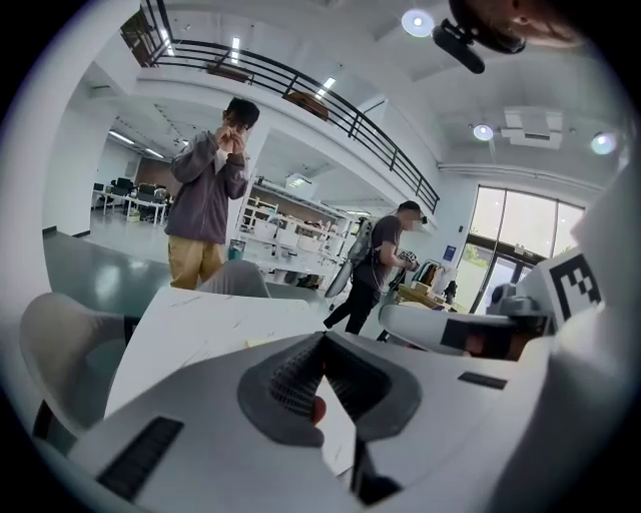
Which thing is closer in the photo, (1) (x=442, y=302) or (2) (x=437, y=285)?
(1) (x=442, y=302)

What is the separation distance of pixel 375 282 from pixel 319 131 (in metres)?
2.277

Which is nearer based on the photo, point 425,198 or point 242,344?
point 242,344

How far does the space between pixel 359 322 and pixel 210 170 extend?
5.559ft

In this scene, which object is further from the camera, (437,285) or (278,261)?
(437,285)

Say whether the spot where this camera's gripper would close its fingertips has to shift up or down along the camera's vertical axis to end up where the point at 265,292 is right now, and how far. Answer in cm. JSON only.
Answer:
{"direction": "down", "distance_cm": 16.6}

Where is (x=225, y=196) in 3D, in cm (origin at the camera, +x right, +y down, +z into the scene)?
(-58.6, -37.6, 80.7)

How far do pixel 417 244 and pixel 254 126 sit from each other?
16.728 ft

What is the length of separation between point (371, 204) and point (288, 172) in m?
2.439

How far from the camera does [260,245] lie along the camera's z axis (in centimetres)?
265.6

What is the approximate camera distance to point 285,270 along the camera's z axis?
2.608 metres

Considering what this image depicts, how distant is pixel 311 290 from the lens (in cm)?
306.1

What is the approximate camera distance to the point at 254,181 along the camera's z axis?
193.7 centimetres

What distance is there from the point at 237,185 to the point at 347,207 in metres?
4.498

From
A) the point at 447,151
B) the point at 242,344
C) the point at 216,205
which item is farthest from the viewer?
the point at 447,151

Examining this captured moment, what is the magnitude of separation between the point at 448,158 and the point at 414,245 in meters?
3.215

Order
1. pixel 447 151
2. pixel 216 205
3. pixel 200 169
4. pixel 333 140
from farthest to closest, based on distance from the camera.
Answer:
pixel 447 151 → pixel 333 140 → pixel 216 205 → pixel 200 169

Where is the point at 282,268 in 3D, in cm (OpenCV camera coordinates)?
(-66.2, 17.9, 258.0)

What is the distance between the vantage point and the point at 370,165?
2.420 metres

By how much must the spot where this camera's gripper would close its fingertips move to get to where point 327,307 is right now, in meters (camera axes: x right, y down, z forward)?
(0.095, 0.809, 2.456)

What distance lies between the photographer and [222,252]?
3.058 ft

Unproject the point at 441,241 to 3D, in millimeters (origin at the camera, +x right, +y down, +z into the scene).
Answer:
(3610, -476, 3850)

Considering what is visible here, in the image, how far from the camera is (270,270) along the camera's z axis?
2.804 meters

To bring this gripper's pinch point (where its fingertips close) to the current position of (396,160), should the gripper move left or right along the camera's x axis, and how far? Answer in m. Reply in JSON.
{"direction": "right", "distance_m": 1.714}

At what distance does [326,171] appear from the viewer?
9.560 feet

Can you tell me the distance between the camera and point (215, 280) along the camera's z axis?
0.804 meters

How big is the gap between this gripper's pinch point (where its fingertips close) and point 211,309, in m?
0.575
